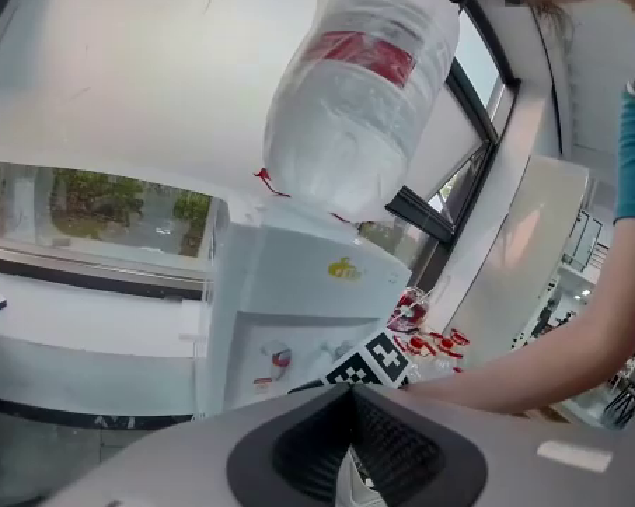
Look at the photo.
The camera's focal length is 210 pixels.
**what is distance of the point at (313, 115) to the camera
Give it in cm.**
I'd say 25.2 centimeters.

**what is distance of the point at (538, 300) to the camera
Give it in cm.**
I'd say 79.8 centimeters.

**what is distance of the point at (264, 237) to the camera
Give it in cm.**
I'd say 21.0 centimeters.

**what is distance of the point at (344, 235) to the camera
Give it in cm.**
I'd say 28.1 centimeters.

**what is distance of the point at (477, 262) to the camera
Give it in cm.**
I'd say 118.0 centimeters.

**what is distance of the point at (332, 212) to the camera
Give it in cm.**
I'd say 30.0 centimeters.

